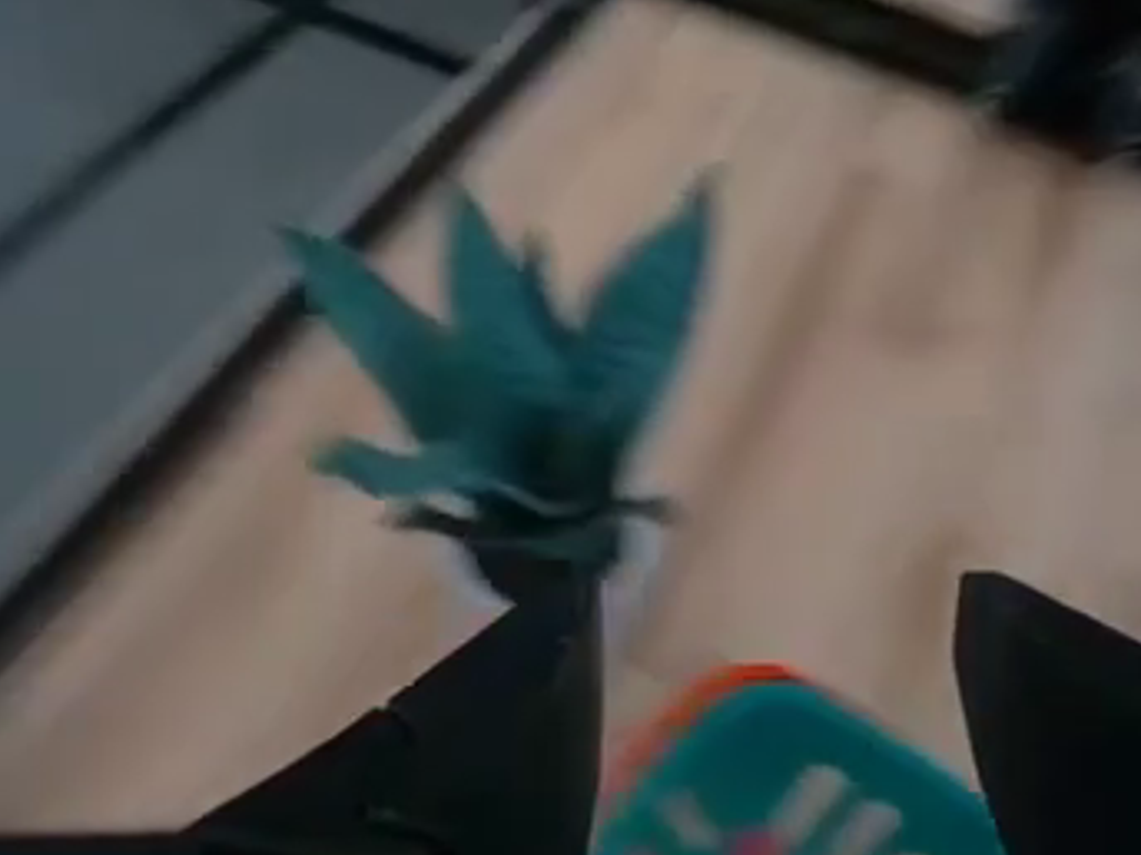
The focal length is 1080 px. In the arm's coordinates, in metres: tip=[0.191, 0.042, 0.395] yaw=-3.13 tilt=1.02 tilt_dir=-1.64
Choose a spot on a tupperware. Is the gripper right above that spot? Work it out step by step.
Tupperware: pixel (814, 830)
Where the gripper would land: below the image
Error right in the image: about 0.093 m
Error up in the image: about 0.107 m
Image right, in the arm's axes = (cos(yaw), sin(yaw)) = (cos(-3.13), sin(-3.13)) = (-1.000, -0.012)
Image up, in the arm's axes = (-sin(yaw), cos(yaw)) = (0.012, -1.000)
Move = error right * image right + error up * image up = 0.093 * (-1.000, -0.012) + 0.107 * (0.012, -1.000) = (-0.092, -0.108) m
New position = tip + move = (0.191, 0.042) + (-0.092, -0.108) = (0.099, -0.066) m
Length of the move = sqrt((-0.092)^2 + (-0.108)^2) = 0.142 m
Lined up (within 0.02 m)? 0.142 >= 0.02, so no
